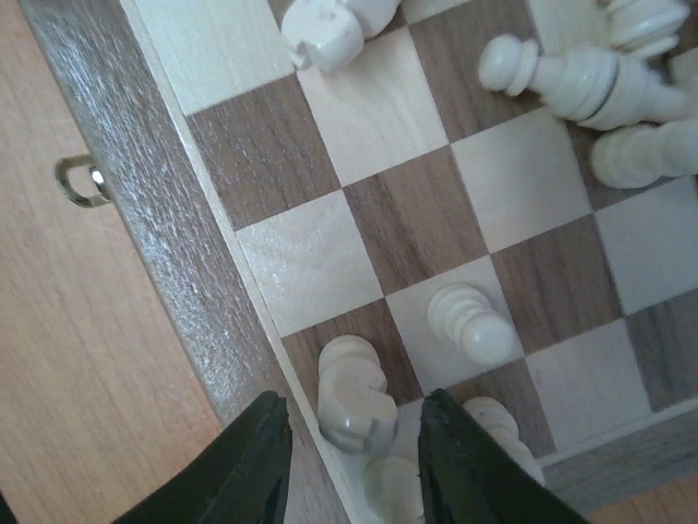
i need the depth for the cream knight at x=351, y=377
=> I'd estimate 0.090 m.
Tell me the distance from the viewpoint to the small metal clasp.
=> 0.118 m from the camera.
